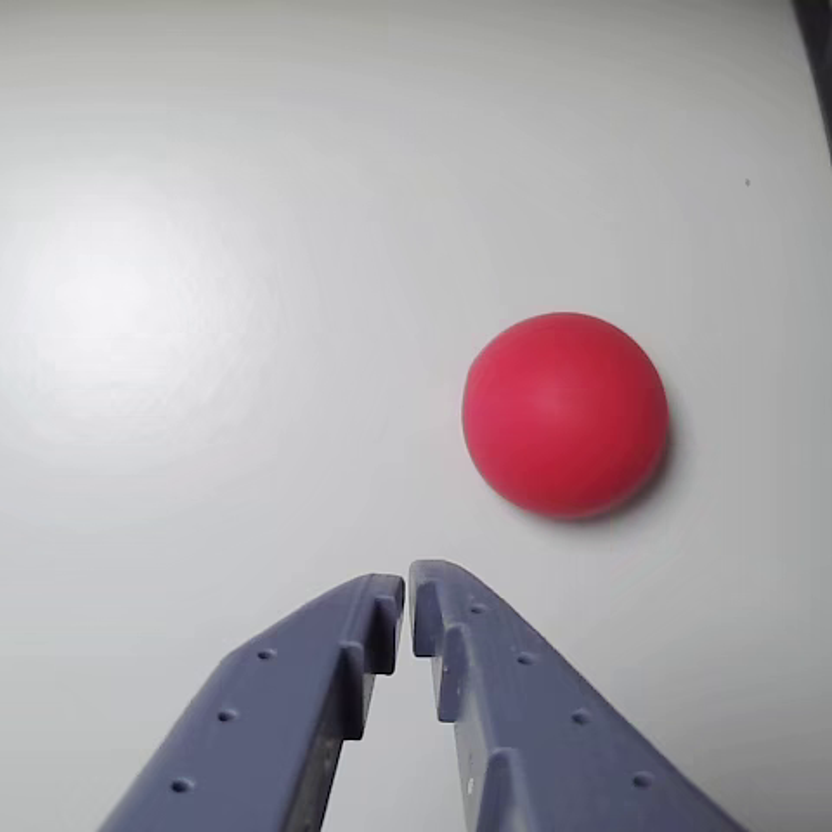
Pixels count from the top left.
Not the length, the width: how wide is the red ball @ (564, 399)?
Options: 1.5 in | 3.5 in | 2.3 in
2.3 in
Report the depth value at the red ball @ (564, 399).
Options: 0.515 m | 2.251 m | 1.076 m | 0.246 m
0.246 m
